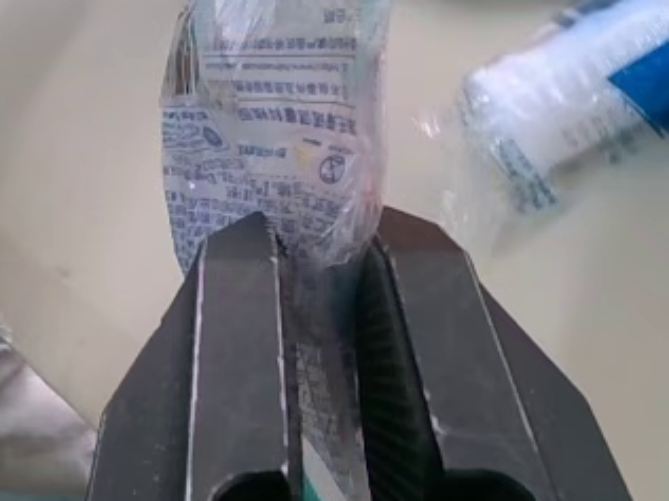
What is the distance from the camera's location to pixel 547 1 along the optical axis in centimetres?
25.7

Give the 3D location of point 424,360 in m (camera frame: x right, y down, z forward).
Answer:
(0.007, 0.009, 0.069)

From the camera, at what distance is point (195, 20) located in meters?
0.11

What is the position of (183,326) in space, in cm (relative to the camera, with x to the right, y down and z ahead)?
(-1.3, 0.7, 7.1)

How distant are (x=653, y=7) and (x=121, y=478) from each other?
7.91 inches

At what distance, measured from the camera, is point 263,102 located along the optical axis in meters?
0.10

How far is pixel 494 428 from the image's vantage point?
6.6 centimetres

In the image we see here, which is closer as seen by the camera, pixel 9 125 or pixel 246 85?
pixel 246 85

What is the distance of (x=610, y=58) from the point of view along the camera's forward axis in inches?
8.74

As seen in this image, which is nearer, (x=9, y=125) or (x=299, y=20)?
(x=299, y=20)

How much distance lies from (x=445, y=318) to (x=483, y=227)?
0.548ft

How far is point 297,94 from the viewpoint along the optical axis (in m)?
0.09

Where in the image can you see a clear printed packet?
(280, 108)

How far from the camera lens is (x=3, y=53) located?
405 mm

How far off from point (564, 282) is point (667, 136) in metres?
0.05

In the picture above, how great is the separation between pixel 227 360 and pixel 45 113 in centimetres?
33.2

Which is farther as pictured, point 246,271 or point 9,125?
point 9,125

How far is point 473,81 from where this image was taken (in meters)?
0.24
